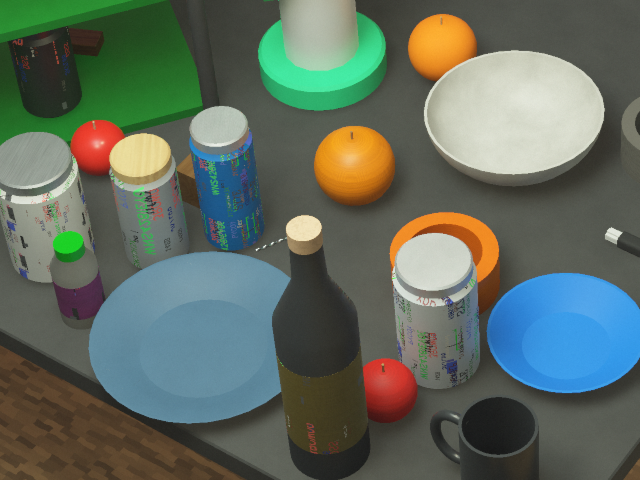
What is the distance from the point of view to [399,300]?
2.037 m

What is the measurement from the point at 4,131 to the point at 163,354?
1.234ft

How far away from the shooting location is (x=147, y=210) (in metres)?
2.173

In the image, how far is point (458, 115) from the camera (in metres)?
2.343

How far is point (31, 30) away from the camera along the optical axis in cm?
225.1

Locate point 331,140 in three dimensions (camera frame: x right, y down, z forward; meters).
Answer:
(0.012, -0.102, 2.250)

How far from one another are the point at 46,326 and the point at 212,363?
182mm

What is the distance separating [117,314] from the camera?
2184 mm

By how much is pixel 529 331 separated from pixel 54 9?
591 mm

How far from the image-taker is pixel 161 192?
7.096 ft

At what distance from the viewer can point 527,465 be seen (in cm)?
194.5

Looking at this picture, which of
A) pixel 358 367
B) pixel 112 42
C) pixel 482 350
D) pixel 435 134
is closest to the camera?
pixel 358 367

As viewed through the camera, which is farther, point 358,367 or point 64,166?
point 64,166

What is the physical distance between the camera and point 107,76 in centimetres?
243.8

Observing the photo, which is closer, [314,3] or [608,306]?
[608,306]

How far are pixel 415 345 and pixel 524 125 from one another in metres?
0.378

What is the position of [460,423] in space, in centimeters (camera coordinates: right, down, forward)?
(12.5, 16.3, 195.2)
